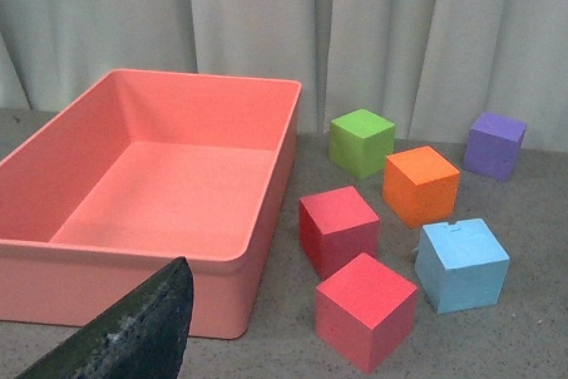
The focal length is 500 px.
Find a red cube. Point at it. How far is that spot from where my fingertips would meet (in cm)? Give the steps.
Where the fingertips would meet: at (402, 276), depth ~ 10.2 cm
Red cube: at (365, 303), depth ~ 38.8 cm
Ahead = object depth - fingertip depth = 38.8 - 10.2 = 28.6 cm
Right of the fingertips ~ 0.1 cm
Down from the fingertips ~ 7.2 cm
Distance = sqrt(ahead**2 + right**2 + down**2) = sqrt(28.6**2 + 0.1**2 + 7.2**2) = 29.5 cm
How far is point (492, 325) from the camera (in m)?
0.454
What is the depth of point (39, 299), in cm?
40.1
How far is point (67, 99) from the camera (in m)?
0.766
